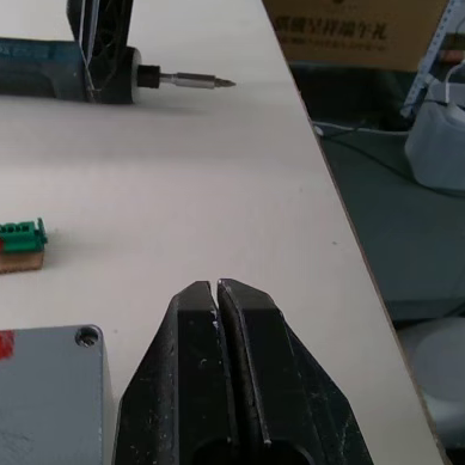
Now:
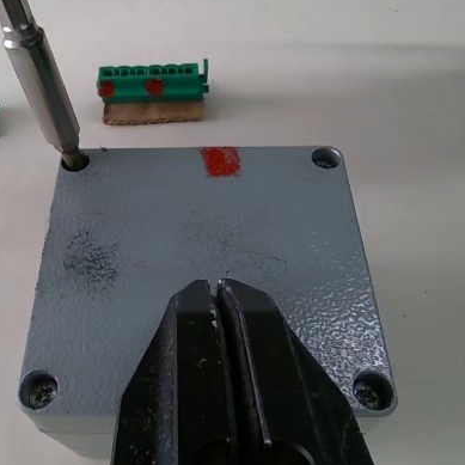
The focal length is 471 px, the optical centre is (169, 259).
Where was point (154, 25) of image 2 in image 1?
[10, 178]
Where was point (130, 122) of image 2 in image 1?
out of view
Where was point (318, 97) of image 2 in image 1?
[147, 240]
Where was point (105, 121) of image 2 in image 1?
out of view
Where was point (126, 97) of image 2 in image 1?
out of view
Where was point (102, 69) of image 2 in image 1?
out of view
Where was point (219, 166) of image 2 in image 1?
out of view
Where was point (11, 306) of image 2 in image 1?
out of view
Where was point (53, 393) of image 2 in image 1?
out of view
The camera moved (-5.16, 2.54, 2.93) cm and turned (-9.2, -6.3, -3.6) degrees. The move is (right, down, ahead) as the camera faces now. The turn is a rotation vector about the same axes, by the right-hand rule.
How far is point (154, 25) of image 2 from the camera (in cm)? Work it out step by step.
In image 1: (10, 178)
Lens distortion: small
Corrected for the turn = (10, 178) rotated by (9.2, 6.3, 3.6) degrees = (68, 92)
Shift in x = 68 - 154 = -86 px
Pixels from centre = 68 - 169 = -101 px
Depth = (focal length · move right - pixels from centre · move ahead) / shift = (471 · (-5.16) - (-101) · 2.93) / (-86) = (-2430.36 - (-295.93)) / (-86) = -2134.43 / (-86) = 24.8 cm
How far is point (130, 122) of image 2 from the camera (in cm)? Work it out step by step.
In image 1: out of view, so can't triangulate
Estimated depth ≈ 20.8 cm
